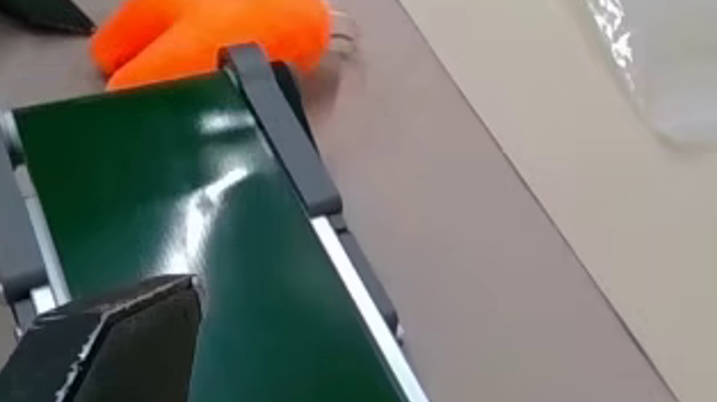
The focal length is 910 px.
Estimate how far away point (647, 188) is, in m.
0.426
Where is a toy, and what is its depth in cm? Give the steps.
Pixel: (172, 28)
Endpoints: (97, 35), (329, 13)
Size in the image = sqrt((329 - 97)^2 + (35 - 13)^2) = 233 px
True size: about 10.5 cm
Distance from the camera = focal length * true size / size in the image = 910 * 10.5 / 233 = 41.0 cm
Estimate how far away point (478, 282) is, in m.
0.377
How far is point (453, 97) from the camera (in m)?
0.447
